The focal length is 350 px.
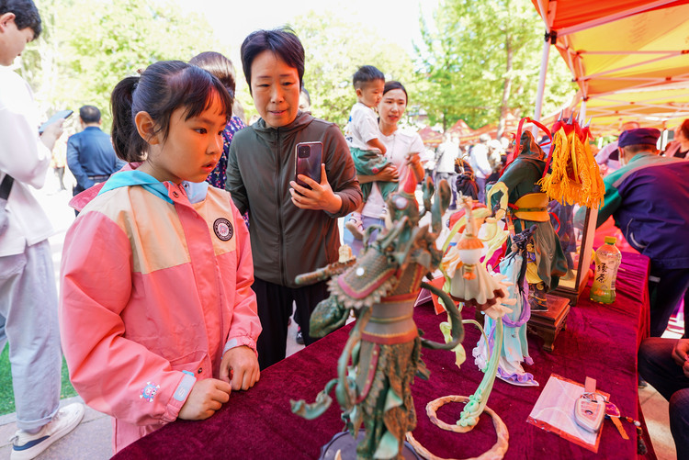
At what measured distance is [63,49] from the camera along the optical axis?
514 inches

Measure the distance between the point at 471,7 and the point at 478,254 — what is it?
13142 millimetres

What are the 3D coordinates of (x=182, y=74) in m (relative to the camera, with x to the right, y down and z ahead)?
(-0.46, -0.44, 0.98)

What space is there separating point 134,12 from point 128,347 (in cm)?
1466

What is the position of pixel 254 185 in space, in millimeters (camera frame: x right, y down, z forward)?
(-426, -207, 1636)

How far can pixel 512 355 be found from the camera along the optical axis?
3.91ft

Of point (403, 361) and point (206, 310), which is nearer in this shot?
point (403, 361)

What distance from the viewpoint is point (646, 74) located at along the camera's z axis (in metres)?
4.78

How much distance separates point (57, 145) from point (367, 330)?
40.1ft

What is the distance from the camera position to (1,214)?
1.56 m

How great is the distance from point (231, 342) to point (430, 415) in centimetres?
64

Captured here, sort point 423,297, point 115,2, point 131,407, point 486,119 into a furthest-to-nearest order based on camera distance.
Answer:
point 486,119 → point 115,2 → point 423,297 → point 131,407

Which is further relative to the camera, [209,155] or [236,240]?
[236,240]

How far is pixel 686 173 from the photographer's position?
227cm

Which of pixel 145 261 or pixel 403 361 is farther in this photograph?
pixel 145 261

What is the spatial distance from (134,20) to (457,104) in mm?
11803

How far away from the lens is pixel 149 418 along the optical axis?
2.85 feet

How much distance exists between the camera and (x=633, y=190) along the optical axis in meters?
2.44

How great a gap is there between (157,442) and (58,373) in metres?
1.46

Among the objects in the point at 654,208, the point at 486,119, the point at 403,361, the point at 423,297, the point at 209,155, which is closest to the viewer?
the point at 403,361

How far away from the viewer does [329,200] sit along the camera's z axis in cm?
142

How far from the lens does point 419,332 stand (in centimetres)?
77

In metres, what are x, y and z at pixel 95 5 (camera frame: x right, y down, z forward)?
(-8.24, -7.40, 11.48)
